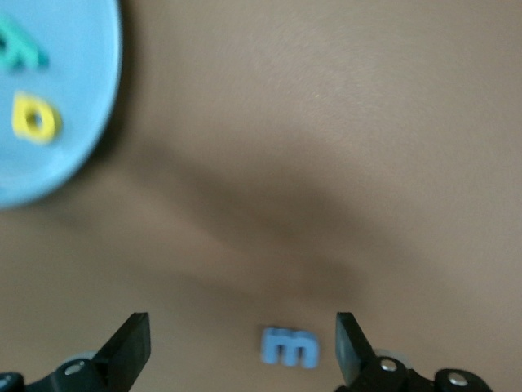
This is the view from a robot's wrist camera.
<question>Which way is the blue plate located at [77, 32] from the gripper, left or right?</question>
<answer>Left.</answer>
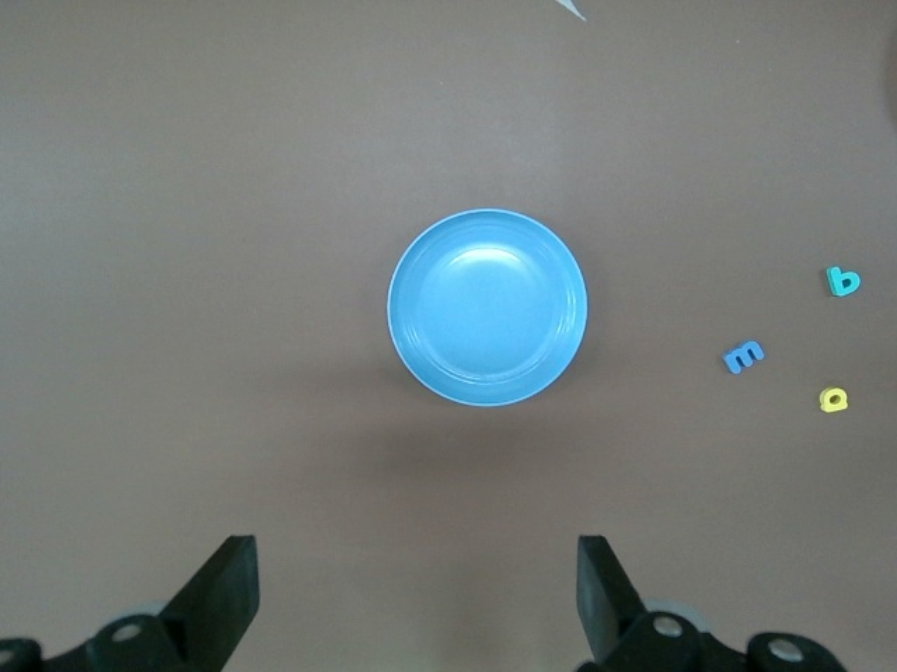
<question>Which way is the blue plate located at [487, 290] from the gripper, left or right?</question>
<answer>Right.</answer>
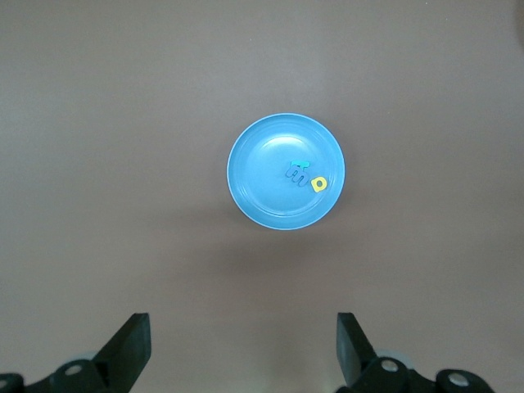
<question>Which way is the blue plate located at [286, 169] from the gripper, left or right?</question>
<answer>Right.</answer>
